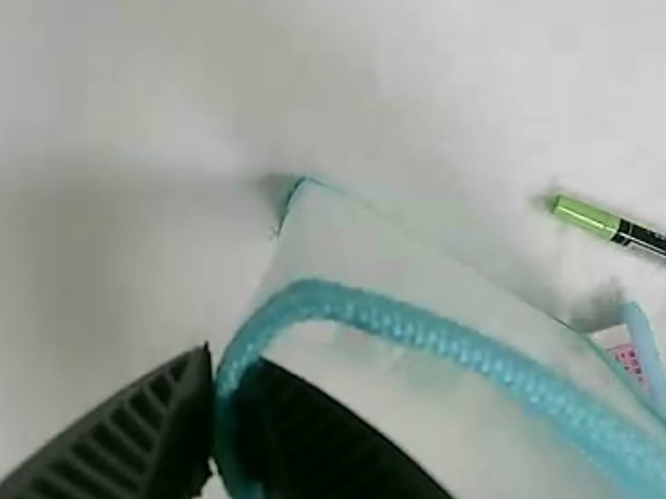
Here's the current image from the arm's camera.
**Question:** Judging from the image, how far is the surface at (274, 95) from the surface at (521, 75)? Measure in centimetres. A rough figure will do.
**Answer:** Roughly 10 centimetres.

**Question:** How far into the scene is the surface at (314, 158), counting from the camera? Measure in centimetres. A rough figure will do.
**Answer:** Roughly 31 centimetres.

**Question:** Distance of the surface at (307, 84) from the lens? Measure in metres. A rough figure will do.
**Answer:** Roughly 0.31 metres.

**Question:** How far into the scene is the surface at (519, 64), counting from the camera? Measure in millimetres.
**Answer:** Roughly 328 millimetres.

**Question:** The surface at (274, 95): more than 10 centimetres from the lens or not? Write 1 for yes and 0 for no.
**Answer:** 1

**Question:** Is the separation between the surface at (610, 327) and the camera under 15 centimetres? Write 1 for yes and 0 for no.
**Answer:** 0

